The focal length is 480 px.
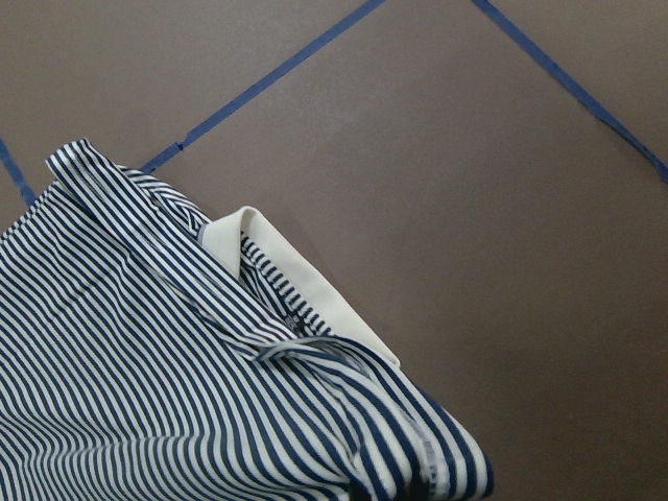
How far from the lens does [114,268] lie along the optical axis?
0.35 m

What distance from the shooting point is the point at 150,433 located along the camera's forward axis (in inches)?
12.11

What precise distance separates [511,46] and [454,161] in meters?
0.11

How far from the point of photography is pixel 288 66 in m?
0.40

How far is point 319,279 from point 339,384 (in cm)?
9.1

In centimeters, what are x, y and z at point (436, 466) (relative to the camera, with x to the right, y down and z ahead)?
(4.8, 10.4, 23.0)

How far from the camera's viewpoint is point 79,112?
1.361ft

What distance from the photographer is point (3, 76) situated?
436 millimetres

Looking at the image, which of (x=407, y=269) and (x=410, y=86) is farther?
(x=410, y=86)

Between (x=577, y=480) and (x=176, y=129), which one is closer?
(x=577, y=480)

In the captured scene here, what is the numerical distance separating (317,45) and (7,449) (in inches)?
15.36

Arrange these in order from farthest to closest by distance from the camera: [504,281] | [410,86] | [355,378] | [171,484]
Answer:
[410,86], [504,281], [171,484], [355,378]

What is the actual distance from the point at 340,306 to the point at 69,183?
220mm

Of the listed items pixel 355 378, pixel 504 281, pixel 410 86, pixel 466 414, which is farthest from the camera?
pixel 410 86

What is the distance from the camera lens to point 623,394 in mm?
309

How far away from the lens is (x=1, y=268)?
36.7cm

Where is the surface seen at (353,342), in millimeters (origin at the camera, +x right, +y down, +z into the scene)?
(11, 56, 288)

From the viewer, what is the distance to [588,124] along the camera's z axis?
0.36 m

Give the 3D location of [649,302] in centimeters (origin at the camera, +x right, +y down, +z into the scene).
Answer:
(20.9, 3.5, 32.1)

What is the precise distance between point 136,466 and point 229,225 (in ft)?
0.54

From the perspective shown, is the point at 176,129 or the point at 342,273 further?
the point at 176,129

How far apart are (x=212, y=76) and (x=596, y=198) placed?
12.41 inches

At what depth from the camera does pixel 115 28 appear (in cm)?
43.2
